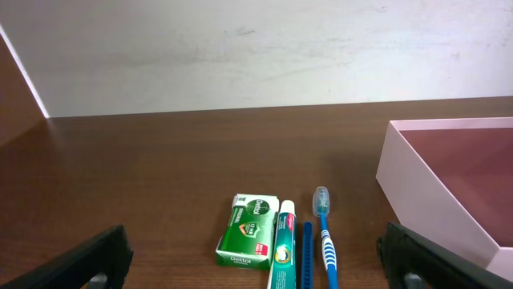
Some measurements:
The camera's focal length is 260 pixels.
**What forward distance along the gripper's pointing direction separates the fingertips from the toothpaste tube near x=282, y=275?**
3.8 in.

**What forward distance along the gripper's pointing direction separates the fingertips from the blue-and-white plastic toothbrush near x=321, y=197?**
7.6 in.

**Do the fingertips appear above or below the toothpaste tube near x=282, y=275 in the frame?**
Above.

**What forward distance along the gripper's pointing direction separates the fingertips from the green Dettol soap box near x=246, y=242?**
4.9 in.

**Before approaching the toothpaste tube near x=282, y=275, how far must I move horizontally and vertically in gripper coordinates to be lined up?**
Right: 1.0 in, down: 5.9 in.

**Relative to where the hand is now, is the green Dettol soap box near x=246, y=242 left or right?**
Left.

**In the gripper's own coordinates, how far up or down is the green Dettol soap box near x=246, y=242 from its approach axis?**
Down: 5.3 in.

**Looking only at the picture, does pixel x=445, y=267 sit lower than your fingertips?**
Yes.

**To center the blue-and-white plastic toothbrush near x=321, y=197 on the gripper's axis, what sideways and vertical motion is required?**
Right: 3.2 in, down: 5.1 in.

